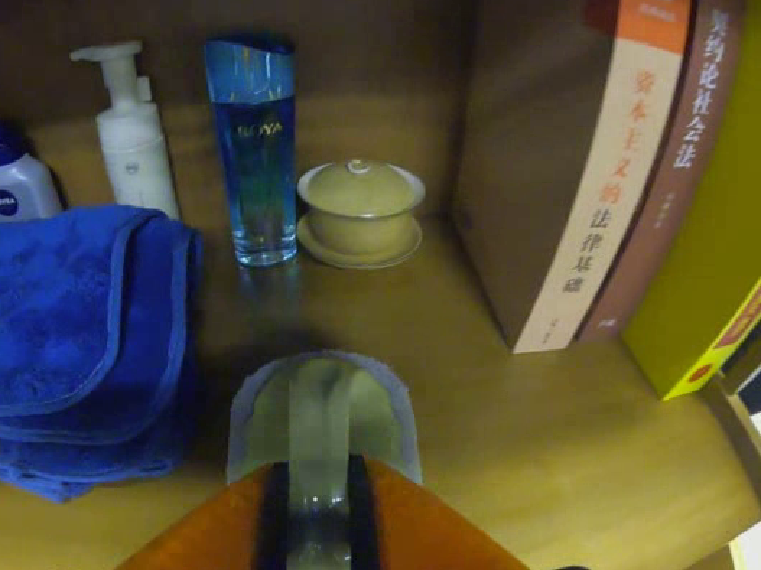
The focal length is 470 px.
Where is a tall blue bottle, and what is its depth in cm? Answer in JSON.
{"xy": [244, 59], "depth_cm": 23.2}
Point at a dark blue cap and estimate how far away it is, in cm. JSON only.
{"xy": [0, 143], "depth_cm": 27.2}
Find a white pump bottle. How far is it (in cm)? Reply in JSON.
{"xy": [129, 124], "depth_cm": 27.9}
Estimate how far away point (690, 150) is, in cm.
17.3
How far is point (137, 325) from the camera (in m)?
0.210
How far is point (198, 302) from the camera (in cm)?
32.0
